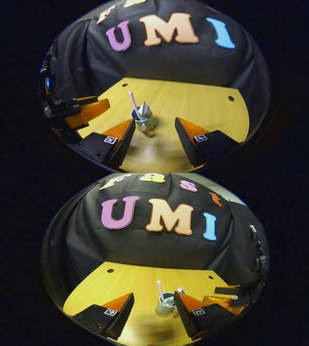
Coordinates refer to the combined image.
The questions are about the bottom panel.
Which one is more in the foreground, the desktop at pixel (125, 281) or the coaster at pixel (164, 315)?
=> The coaster.
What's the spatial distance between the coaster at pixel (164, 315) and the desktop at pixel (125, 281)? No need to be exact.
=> 32 cm.
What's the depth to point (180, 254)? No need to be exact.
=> 61 cm.
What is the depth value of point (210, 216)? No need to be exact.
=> 44 cm.
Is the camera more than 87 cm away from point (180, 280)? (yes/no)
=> No.
